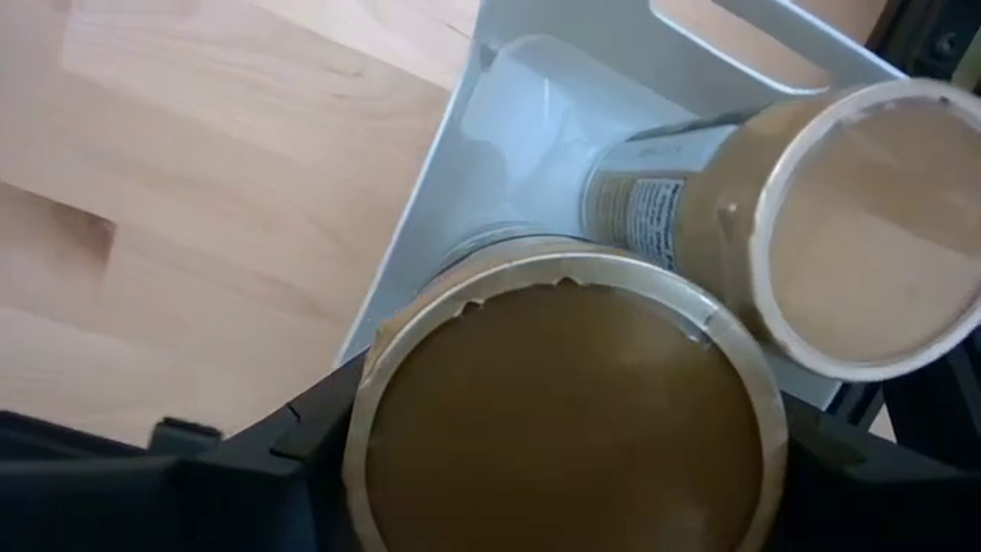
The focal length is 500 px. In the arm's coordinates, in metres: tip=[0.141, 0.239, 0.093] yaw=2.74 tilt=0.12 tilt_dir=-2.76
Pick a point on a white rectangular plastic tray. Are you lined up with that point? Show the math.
White rectangular plastic tray: at (414, 262)
Where the gripper would land: (542, 361)
Error right in the picture: about -0.035 m
Error up in the picture: about -0.002 m
Picture right, in the arm's axes = (cos(yaw), sin(yaw)) = (cos(2.74), sin(2.74)) = (-0.920, 0.391)
Picture up, in the arm's axes = (-sin(yaw), cos(yaw)) = (-0.391, -0.920)
Move = error right * picture right + error up * picture up = -0.035 * (-0.920, 0.391) + (-0.002) * (-0.391, -0.920) = (0.033, -0.012) m
New position = tip + move = (0.141, 0.239) + (0.033, -0.012) = (0.174, 0.227) m
Length of the move = sqrt(0.033^2 + (-0.012)^2) = 0.035 m
Lined up (within 0.02 m)? 0.035 >= 0.02, so no
